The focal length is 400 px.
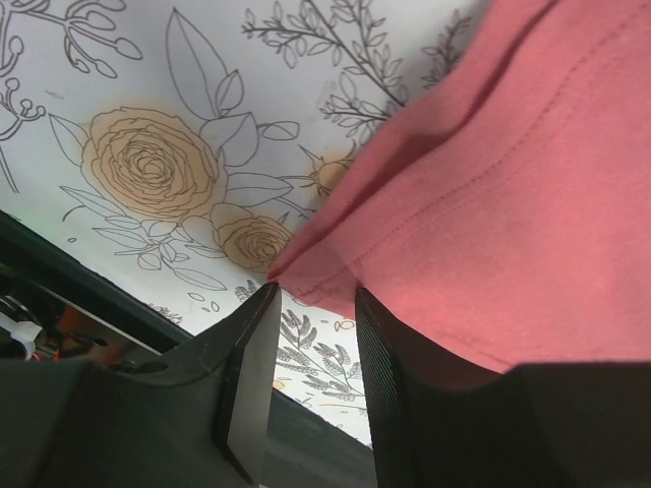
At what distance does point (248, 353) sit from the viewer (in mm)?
93

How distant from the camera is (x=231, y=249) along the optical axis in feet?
0.455

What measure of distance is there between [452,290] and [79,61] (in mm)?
132

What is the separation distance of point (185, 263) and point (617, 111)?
13.6 cm

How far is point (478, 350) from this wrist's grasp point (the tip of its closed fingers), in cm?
8.1

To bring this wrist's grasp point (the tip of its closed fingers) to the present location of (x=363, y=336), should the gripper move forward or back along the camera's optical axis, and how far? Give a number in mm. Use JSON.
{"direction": "back", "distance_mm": 28}

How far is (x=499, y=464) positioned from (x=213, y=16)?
0.096m

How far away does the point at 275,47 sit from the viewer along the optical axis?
9.1cm

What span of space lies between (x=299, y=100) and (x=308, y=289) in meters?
0.072

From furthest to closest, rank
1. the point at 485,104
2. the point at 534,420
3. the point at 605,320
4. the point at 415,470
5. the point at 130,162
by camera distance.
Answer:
the point at 605,320 → the point at 130,162 → the point at 485,104 → the point at 415,470 → the point at 534,420

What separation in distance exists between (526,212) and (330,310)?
79mm

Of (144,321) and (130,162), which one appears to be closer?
(130,162)

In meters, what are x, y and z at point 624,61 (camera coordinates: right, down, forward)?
(0.068, -0.041, 0.088)

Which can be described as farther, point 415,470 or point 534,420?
point 415,470

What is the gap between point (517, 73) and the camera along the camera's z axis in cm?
8.8

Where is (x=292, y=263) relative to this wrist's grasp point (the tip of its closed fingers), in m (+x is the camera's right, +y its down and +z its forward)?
(-0.007, -0.012, -0.009)

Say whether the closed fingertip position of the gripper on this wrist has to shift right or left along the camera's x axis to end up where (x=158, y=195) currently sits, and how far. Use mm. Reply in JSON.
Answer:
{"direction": "left", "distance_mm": 48}

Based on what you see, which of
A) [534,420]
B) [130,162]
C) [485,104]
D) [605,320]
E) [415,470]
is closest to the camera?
[534,420]

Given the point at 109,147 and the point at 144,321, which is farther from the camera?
the point at 144,321

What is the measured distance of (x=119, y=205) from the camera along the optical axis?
0.126 meters

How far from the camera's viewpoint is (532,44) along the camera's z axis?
0.276 feet

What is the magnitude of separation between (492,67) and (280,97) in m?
0.050

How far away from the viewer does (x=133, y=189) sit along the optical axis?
121mm

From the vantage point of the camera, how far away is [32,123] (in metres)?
0.106

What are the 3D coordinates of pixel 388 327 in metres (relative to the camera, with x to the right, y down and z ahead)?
(0.018, 0.020, 0.101)

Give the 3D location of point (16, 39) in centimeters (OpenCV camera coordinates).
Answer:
(-6.9, -4.8, 9.1)

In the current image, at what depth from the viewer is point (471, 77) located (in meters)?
0.090
